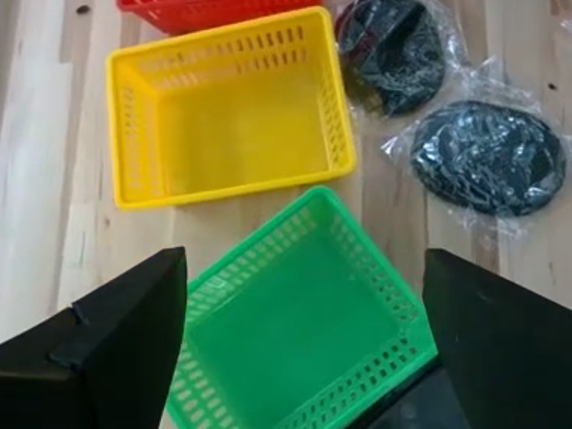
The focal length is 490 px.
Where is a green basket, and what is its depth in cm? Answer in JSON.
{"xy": [297, 316], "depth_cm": 32.8}
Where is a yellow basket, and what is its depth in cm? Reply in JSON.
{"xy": [231, 106], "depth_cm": 36.7}
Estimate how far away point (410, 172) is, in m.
0.332
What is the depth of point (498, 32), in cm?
34.5
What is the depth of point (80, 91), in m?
0.396
